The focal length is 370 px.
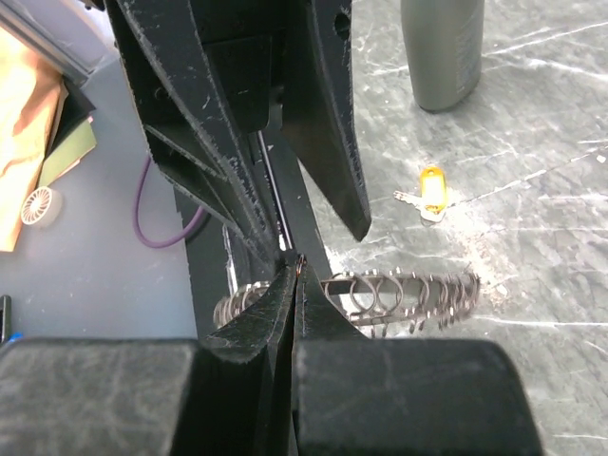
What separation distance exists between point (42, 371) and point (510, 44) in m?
0.473

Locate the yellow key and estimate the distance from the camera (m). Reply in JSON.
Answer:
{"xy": [432, 188], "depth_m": 0.357}

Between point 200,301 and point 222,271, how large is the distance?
39 mm

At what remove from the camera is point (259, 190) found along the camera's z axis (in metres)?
0.135

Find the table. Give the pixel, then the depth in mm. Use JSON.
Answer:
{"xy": [532, 115], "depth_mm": 352}

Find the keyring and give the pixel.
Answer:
(399, 294)

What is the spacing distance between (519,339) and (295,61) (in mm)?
266

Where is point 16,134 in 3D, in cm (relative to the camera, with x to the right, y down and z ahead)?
(-48.2, -15.0, 60.5)

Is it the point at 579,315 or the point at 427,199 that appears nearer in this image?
the point at 579,315

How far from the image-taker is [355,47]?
46.6cm

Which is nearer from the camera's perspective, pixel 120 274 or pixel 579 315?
pixel 579 315

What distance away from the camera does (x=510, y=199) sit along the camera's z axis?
1.083 ft

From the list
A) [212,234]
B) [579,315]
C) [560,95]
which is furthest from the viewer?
[212,234]

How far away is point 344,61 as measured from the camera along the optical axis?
0.143m

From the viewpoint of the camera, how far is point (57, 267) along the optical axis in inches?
19.98

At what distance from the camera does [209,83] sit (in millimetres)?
121

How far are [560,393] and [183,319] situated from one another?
0.345 meters

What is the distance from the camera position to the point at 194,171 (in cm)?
16.6

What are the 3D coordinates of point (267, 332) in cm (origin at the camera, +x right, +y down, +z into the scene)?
(-0.9, 2.3, 8.1)

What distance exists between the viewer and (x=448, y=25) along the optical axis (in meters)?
0.295
